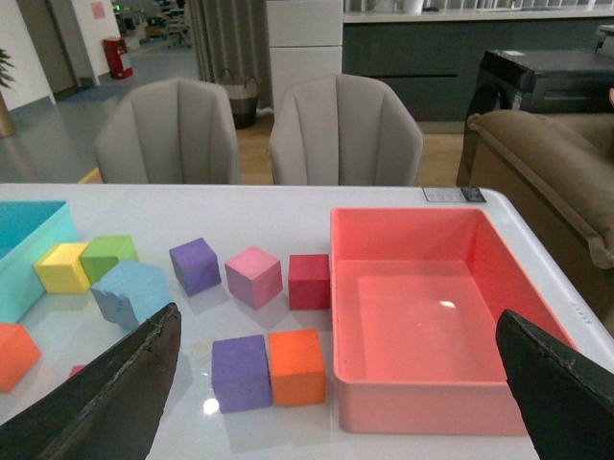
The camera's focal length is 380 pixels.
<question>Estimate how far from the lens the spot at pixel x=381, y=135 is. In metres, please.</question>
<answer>1.232 metres.</answer>
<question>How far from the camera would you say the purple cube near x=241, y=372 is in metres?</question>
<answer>0.414 metres.</answer>
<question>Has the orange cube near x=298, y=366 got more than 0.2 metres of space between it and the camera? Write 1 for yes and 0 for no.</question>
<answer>1</answer>
